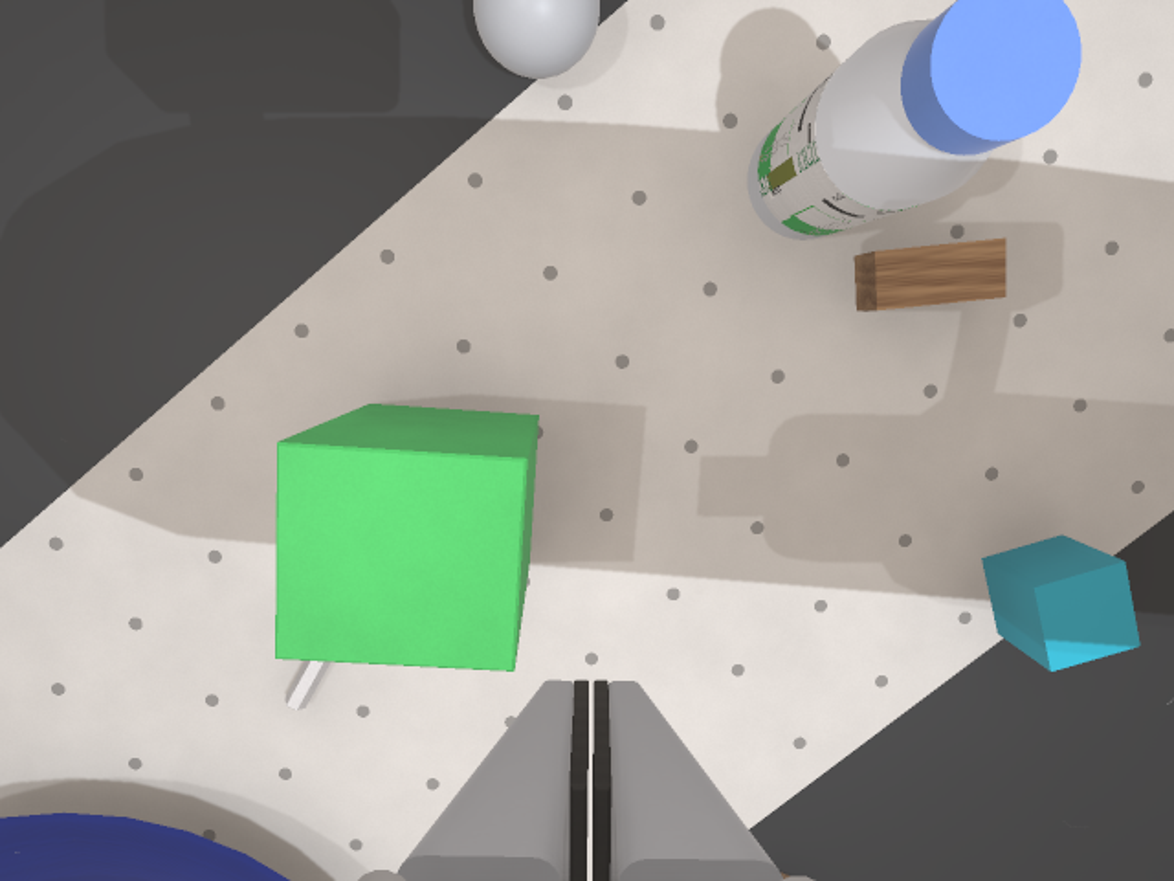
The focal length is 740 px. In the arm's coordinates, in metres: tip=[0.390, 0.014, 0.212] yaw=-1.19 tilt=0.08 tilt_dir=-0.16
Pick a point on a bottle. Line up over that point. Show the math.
Bottle: at (914, 114)
Where the gripper would land: (574, 488)
Offset right in the picture: about 0.069 m
Offset up in the picture: about 0.106 m
Picture right, in the arm's axes = (cos(yaw), sin(yaw)) = (cos(-1.19), sin(-1.19)) = (0.372, -0.928)
Picture up, in the arm's axes = (-sin(yaw), cos(yaw)) = (0.928, 0.372)
Move = offset right * picture right + offset up * picture up = 0.069 * (0.372, -0.928) + 0.106 * (0.928, 0.372) = (0.124, -0.025) m
Goal = tip + move = (0.390, 0.014) + (0.124, -0.025) = (0.514, -0.011) m
Length of the move = sqrt(0.124^2 + (-0.025)^2) = 0.126 m
Already lined up (within 0.02 m)? 0.126 >= 0.02, so no
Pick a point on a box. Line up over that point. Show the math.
Box: at (406, 538)
Where the gripper would land: (574, 488)
Offset right in the picture: about -0.043 m
Offset up in the picture: about 0.008 m, after correcting for the viewing angle (in raw pixels, the point is below the landing spot)
Picture right, in the arm's axes = (cos(yaw), sin(yaw)) = (cos(-1.19), sin(-1.19)) = (0.372, -0.928)
Picture up, in the arm's axes = (-sin(yaw), cos(yaw)) = (0.928, 0.372)
Move = offset right * picture right + offset up * picture up = -0.043 * (0.372, -0.928) + 0.008 * (0.928, 0.372) = (-0.009, 0.043) m
Goal = tip + move = (0.390, 0.014) + (-0.009, 0.043) = (0.381, 0.057) m
Length of the move = sqrt((-0.009)^2 + 0.043^2) = 0.044 m
Already lined up (within 0.02 m)? 0.044 >= 0.02, so no
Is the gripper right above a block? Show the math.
Block: at (930, 274)
Where the gripper would land: (574, 488)
Offset right in the picture: about 0.121 m
Offset up in the picture: about 0.079 m
Picture right, in the arm's axes = (cos(yaw), sin(yaw)) = (cos(-1.19), sin(-1.19)) = (0.372, -0.928)
Picture up, in the arm's axes = (-sin(yaw), cos(yaw)) = (0.928, 0.372)
Move = offset right * picture right + offset up * picture up = 0.121 * (0.372, -0.928) + 0.079 * (0.928, 0.372) = (0.118, -0.083) m
Goal = tip + move = (0.390, 0.014) + (0.118, -0.083) = (0.508, -0.069) m
Length of the move = sqrt(0.118^2 + (-0.083)^2) = 0.144 m
Lined up (within 0.02 m)? 0.144 >= 0.02, so no
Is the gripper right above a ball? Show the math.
Ball: at (538, 33)
Where the gripper would land: (574, 488)
Offset right in the picture: about -0.011 m
Offset up in the picture: about 0.147 m
Picture right, in the arm's axes = (cos(yaw), sin(yaw)) = (cos(-1.19), sin(-1.19)) = (0.372, -0.928)
Picture up, in the arm's axes = (-sin(yaw), cos(yaw)) = (0.928, 0.372)
Move = offset right * picture right + offset up * picture up = -0.011 * (0.372, -0.928) + 0.147 * (0.928, 0.372) = (0.132, 0.065) m
Goal = tip + move = (0.390, 0.014) + (0.132, 0.065) = (0.522, 0.079) m
Length of the move = sqrt(0.132^2 + 0.065^2) = 0.147 m
Lined up (within 0.02 m)? 0.147 >= 0.02, so no
